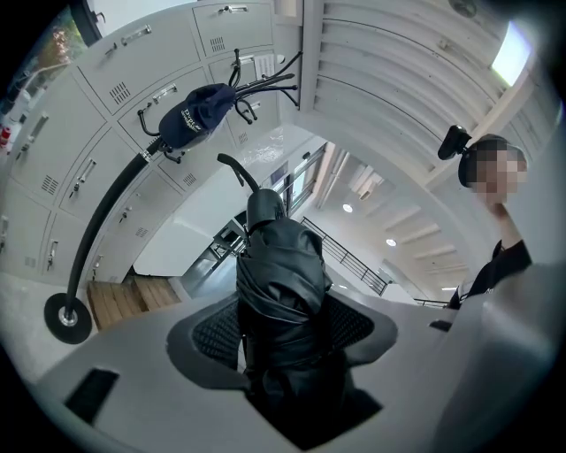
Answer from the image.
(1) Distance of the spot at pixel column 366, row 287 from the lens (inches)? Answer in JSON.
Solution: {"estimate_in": 213.9}
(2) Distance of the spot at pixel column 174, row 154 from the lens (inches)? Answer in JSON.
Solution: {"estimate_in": 20.3}
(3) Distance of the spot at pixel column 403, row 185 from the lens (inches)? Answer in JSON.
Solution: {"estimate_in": 47.6}
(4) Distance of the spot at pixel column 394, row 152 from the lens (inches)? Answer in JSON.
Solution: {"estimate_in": 45.4}
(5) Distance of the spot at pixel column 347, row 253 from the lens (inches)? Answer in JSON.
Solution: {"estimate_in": 234.8}
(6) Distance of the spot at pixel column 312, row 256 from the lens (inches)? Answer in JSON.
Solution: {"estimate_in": 3.9}
